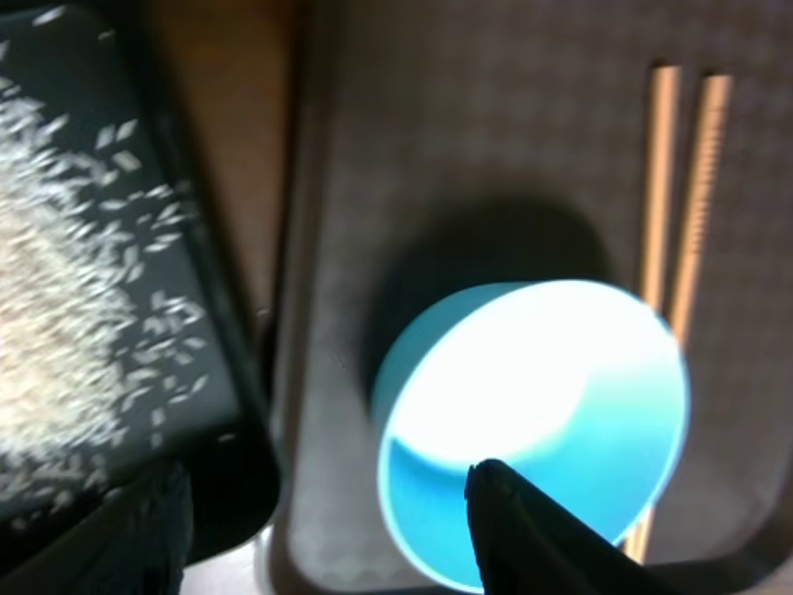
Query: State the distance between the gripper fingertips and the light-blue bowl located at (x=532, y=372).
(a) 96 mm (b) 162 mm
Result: (b) 162 mm
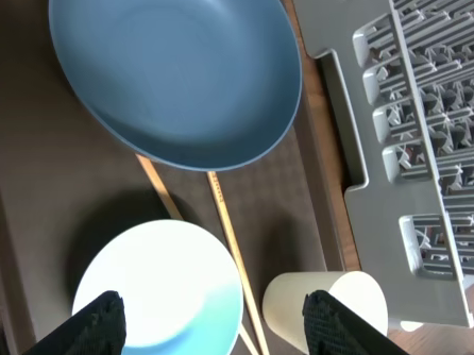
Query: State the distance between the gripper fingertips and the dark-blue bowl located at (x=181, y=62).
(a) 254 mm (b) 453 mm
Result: (a) 254 mm
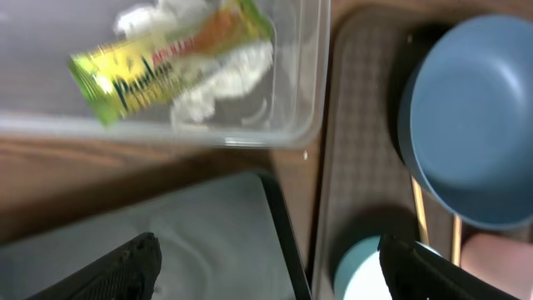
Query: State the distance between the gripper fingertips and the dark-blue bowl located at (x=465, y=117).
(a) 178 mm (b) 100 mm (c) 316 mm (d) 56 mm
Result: (c) 316 mm
